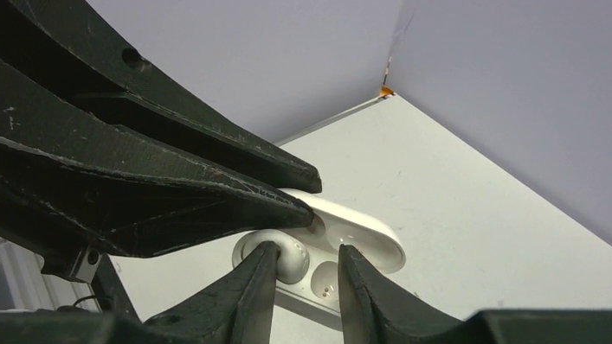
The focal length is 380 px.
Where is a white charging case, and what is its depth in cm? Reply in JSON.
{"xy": [343, 226], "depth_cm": 14.5}
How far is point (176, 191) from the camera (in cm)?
12.7
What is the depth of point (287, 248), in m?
0.143
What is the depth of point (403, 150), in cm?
77.6
